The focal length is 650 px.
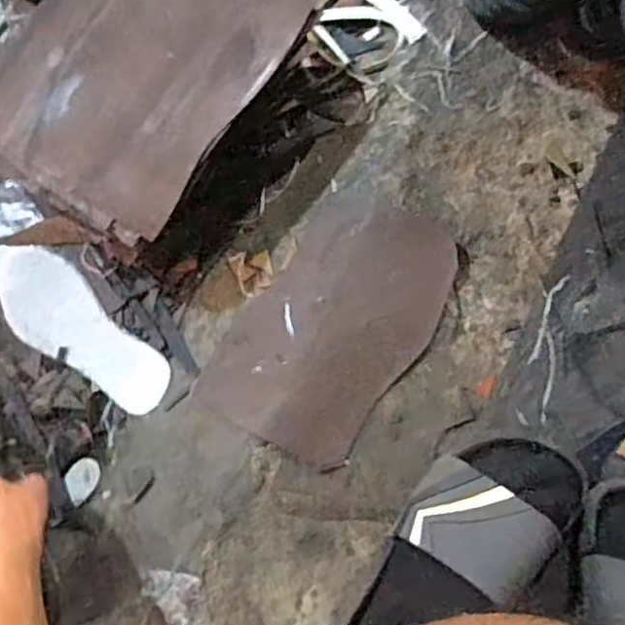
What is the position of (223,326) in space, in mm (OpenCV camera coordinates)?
(-87, 10, 646)

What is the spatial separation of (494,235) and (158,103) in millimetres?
334

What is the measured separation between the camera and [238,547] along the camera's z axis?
59.2cm

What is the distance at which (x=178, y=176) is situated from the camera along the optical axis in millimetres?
573

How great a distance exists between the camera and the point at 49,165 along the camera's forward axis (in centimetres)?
57.8

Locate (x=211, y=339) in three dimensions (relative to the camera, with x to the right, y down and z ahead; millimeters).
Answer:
(-98, 22, 645)

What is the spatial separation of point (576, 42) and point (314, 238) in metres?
0.316

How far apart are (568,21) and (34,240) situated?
58.6 centimetres

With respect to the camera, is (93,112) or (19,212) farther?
(19,212)

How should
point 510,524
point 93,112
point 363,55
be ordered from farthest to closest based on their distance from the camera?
point 363,55, point 93,112, point 510,524

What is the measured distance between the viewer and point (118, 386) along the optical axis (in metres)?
0.670

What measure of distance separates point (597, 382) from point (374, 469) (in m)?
0.208

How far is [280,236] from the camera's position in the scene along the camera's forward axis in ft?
2.145

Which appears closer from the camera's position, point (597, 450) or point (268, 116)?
point (597, 450)

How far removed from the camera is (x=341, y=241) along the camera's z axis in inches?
24.19

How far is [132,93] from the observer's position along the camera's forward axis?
58.1 cm

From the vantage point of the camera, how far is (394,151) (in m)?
0.625

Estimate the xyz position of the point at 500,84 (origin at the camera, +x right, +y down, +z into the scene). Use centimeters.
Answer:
(18.6, -22.8, 62.1)

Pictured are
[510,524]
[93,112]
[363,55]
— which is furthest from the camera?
[363,55]

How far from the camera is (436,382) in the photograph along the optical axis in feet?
1.940

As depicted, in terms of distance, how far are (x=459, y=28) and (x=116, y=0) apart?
13.08 inches

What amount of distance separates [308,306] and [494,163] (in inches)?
8.83
